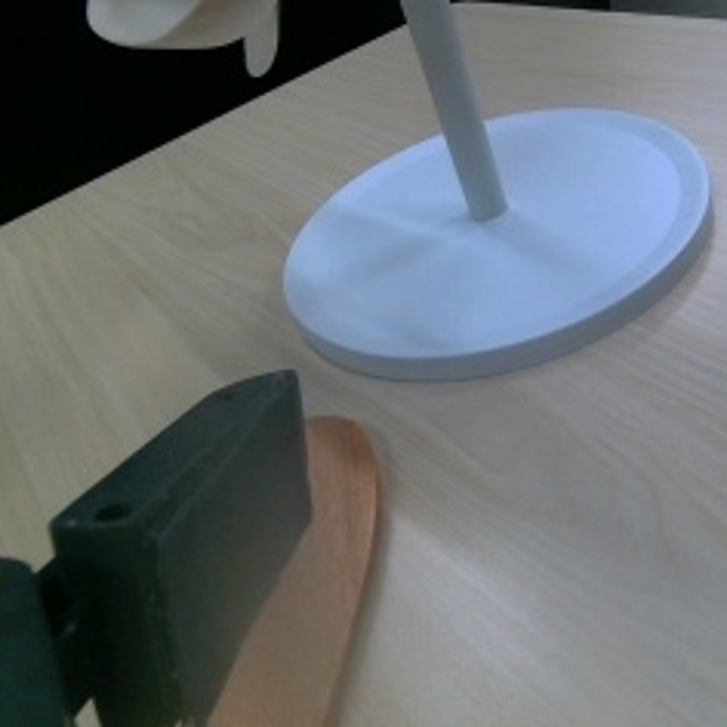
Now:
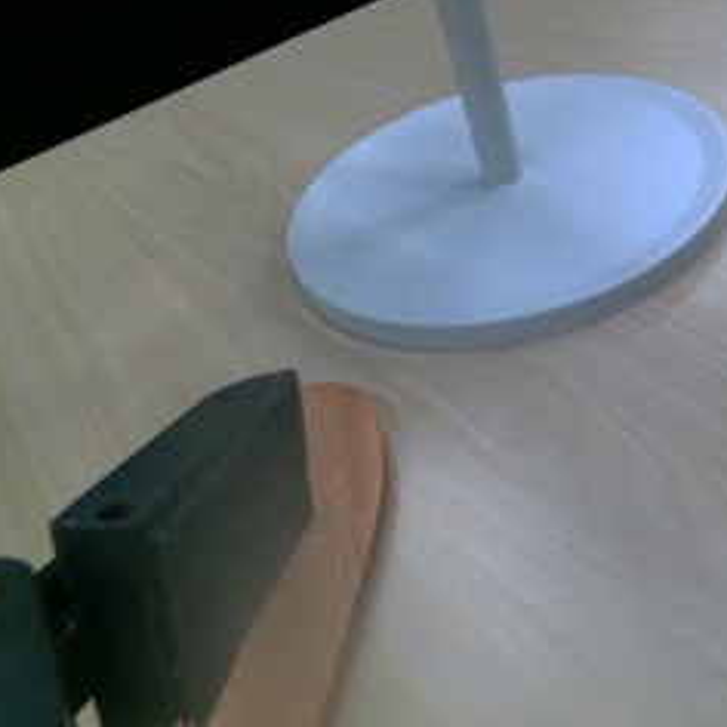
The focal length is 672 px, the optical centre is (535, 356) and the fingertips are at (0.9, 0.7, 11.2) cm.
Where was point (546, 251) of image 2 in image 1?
[531, 280]
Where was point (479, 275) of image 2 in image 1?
[467, 306]
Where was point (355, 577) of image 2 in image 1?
[352, 603]
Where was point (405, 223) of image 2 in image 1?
[397, 259]
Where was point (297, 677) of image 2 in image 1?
[296, 702]
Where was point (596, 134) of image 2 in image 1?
[577, 165]
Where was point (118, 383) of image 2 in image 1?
[122, 422]
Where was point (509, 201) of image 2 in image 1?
[497, 234]
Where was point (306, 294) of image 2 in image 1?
[302, 331]
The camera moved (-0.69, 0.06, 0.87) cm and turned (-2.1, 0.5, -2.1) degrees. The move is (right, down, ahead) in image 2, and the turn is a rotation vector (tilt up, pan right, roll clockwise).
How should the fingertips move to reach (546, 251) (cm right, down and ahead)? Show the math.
Same point in image 1: (531, 280)
Lens distortion: small
Corrected for the turn = (531, 280) rotated by (2.1, -0.5, 2.1) degrees = (528, 255)
Parallax in x = 528 - 546 = -18 px
Pixels from centre = 528 - 535 = -7 px
Depth = (focal length * move right - pixels from centre * move ahead) / parallax = (672 * (-0.69) - (-7) * 0.87) / (-18) = (-463.68 - (-6.09)) / (-18) = -457.59 / (-18) = 25.4 cm
Right of the camera = (x - centre x) * depth / focal length = (546 - 535) * 25.4 / 672 = 0.4 cm
Down from the camera = (y - centre y) * depth / focal length = (251 - 356) * 25.4 / 672 = -4.0 cm
Offset = (right, down, depth) - fingertips = (0.4, -4.0, 25.4) - (0.9, 0.7, 11.2) = (-0.5, -4.7, 14.2) cm
Between the fingers? no
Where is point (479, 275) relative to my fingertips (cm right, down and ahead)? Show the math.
Same point in image 1: (467, 306)
Lens distortion: small, but the point shifts too little to triangulate reliably
Depth ≈ 26.0 cm
Right of the camera = (x - centre x) * depth / focal length = (479 - 535) * 26.0 / 672 = -2.2 cm
Down from the camera = (y - centre y) * depth / focal length = (275 - 356) * 26.0 / 672 = -3.1 cm
Offset = (right, down, depth) - fingertips = (-2.2, -3.1, 26.0) - (0.9, 0.7, 11.2) = (-3.1, -3.8, 14.8) cm
Between the fingers? no
